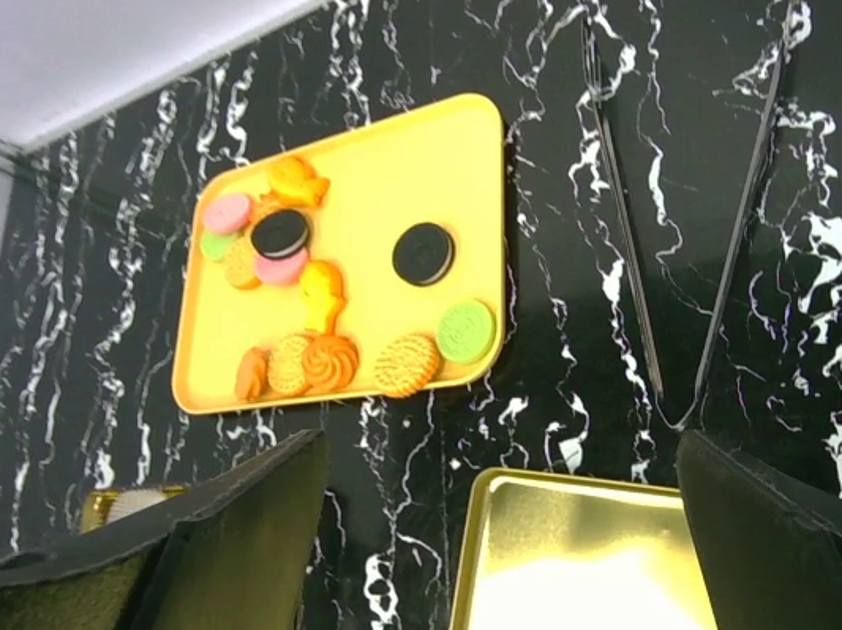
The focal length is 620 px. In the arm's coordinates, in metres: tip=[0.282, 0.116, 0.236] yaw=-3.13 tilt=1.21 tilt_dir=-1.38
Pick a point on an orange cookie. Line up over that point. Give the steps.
Orange cookie: pixel (408, 363)
Spot straight below the gripper: (679, 506)
Error right in the image: about -0.164 m
Error up in the image: about 0.097 m
Image right, in the arm's axes = (cos(yaw), sin(yaw)) = (cos(-3.13), sin(-3.13)) = (-1.000, -0.012)
Image up, in the arm's axes = (-sin(yaw), cos(yaw)) = (0.012, -1.000)
Move = error right * image right + error up * image up = -0.164 * (-1.000, -0.012) + 0.097 * (0.012, -1.000) = (0.165, -0.095) m
Target = tip + move = (0.282, 0.116) + (0.165, -0.095) = (0.447, 0.021) m
Length of the move = sqrt(0.165^2 + (-0.095)^2) = 0.190 m
Lined up to begin with (within 0.02 m)? 0.190 >= 0.02, so no
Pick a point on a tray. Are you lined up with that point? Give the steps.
Tray: pixel (428, 163)
Spot straight below the gripper: (679, 506)
Error right in the image: about -0.163 m
Error up in the image: about 0.261 m
Image right, in the arm's axes = (cos(yaw), sin(yaw)) = (cos(-3.13), sin(-3.13)) = (-1.000, -0.012)
Image up, in the arm's axes = (-sin(yaw), cos(yaw)) = (0.012, -1.000)
Move = error right * image right + error up * image up = -0.163 * (-1.000, -0.012) + 0.261 * (0.012, -1.000) = (0.166, -0.259) m
Target = tip + move = (0.282, 0.116) + (0.166, -0.259) = (0.448, -0.143) m
Length of the move = sqrt(0.166^2 + (-0.259)^2) = 0.308 m
Lined up (within 0.02 m)? 0.308 >= 0.02, so no
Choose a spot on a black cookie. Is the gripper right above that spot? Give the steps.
Black cookie: pixel (425, 250)
Spot straight below the gripper: (679, 506)
Error right in the image: about -0.158 m
Error up in the image: about 0.183 m
Image right, in the arm's axes = (cos(yaw), sin(yaw)) = (cos(-3.13), sin(-3.13)) = (-1.000, -0.012)
Image up, in the arm's axes = (-sin(yaw), cos(yaw)) = (0.012, -1.000)
Move = error right * image right + error up * image up = -0.158 * (-1.000, -0.012) + 0.183 * (0.012, -1.000) = (0.160, -0.181) m
Target = tip + move = (0.282, 0.116) + (0.160, -0.181) = (0.442, -0.065) m
Length of the move = sqrt(0.160^2 + (-0.181)^2) = 0.242 m
Lined up (within 0.02 m)? 0.242 >= 0.02, so no
